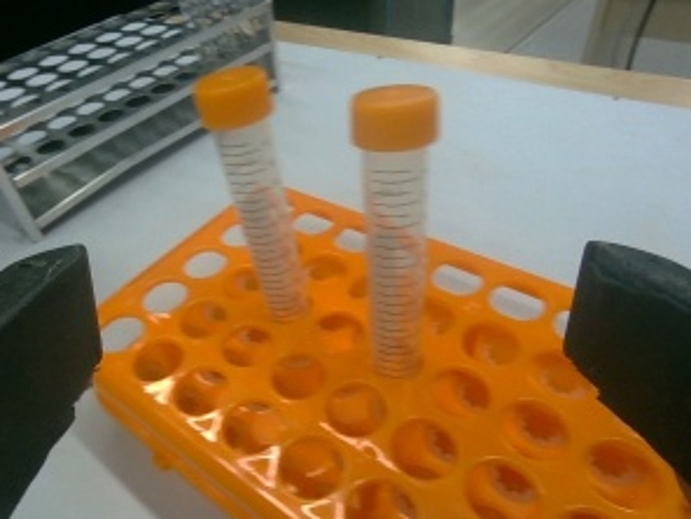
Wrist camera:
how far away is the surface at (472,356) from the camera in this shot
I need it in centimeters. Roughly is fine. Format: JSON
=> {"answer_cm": 17}
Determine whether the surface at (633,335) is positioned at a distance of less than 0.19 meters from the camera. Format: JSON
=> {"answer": true}
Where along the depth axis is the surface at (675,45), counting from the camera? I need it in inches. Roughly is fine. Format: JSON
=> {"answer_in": 54}
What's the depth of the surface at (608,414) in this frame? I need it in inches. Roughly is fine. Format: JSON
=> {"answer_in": 6}
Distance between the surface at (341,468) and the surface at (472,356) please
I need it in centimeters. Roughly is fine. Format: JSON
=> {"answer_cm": 6}
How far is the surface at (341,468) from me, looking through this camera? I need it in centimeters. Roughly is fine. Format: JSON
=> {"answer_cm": 14}
